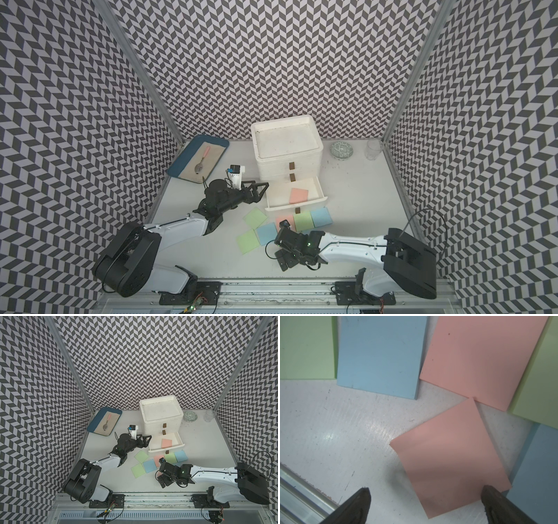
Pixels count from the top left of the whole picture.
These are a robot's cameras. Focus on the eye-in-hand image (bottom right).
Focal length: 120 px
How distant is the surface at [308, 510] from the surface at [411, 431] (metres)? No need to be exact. 0.15 metres
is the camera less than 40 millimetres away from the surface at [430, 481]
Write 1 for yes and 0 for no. 0
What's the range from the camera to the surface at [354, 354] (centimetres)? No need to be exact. 11 centimetres
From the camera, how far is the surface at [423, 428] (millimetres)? 104 millimetres
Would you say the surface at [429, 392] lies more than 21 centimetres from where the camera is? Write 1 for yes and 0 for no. 0
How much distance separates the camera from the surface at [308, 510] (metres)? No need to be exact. 0.12 metres
